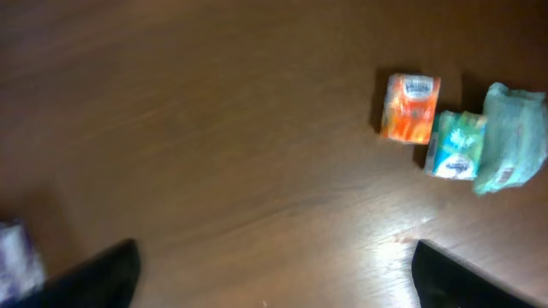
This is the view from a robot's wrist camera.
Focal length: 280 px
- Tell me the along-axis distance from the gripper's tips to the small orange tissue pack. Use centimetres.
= 25.1
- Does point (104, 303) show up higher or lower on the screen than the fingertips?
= lower
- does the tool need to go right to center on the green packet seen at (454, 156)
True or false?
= true
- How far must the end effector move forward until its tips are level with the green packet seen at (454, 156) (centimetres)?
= 22.5
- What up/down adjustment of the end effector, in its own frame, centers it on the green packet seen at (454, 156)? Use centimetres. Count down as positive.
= 6.8
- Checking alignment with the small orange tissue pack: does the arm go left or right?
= right
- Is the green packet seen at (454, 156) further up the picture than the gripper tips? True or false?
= true
